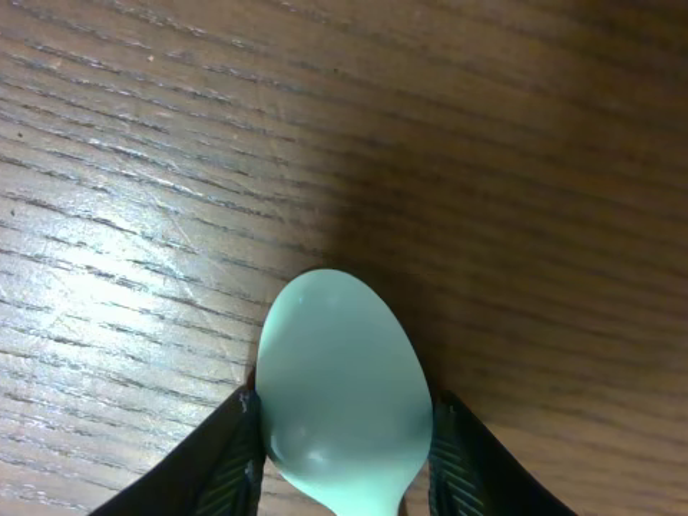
Please report the distance between the lens and pixel [660, 141].
Answer:
~0.081 m.
Is pixel [161, 430] further away from the camera than pixel [192, 109]? Reply YES or NO.
Answer:
YES.
What's the spatial distance between pixel [660, 141] and pixel [192, 109]?
Answer:
~0.081 m.
what's the real distance pixel [179, 207] to pixel [46, 349]
Answer:
~0.042 m.
